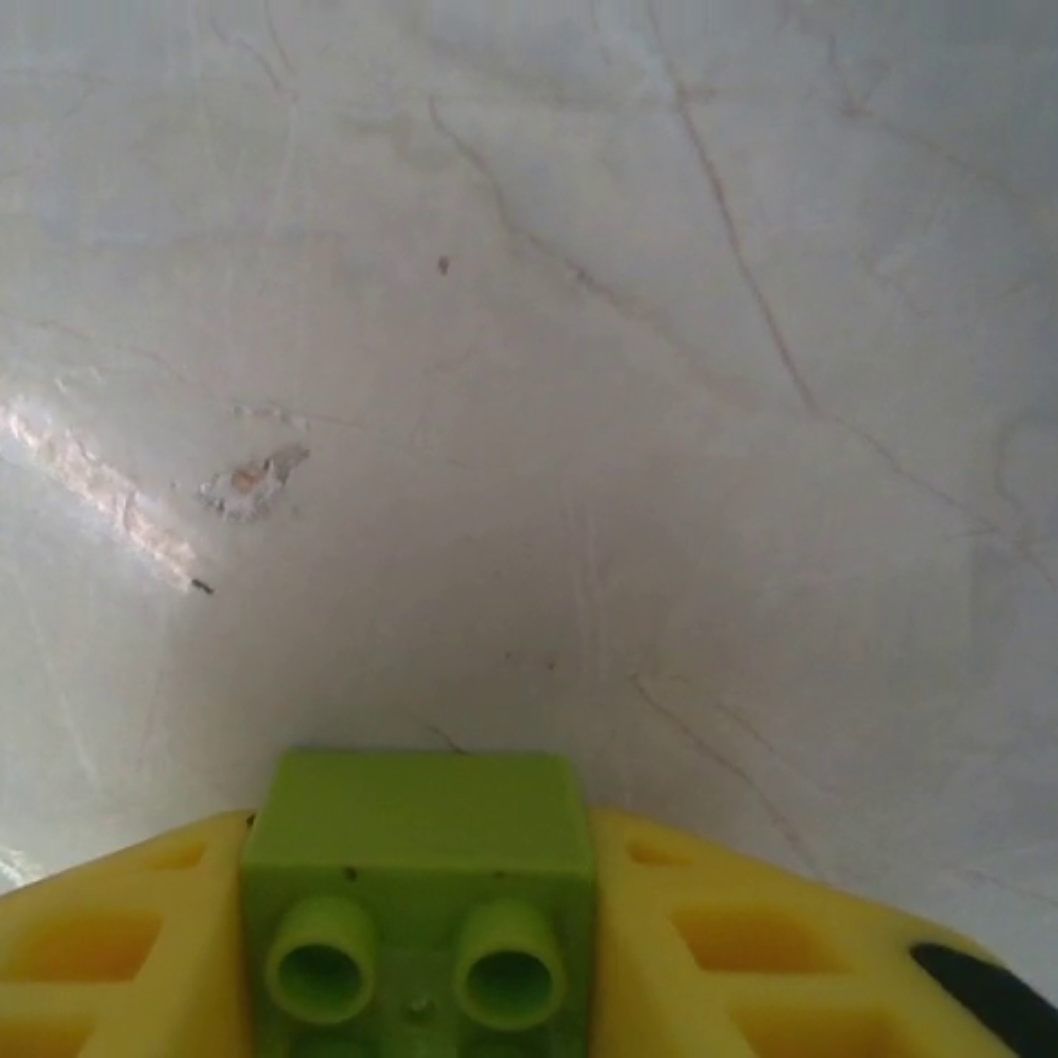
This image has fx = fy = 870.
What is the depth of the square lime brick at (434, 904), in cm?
7.7
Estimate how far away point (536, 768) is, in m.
0.089
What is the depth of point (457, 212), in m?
0.078
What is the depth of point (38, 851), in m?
0.101
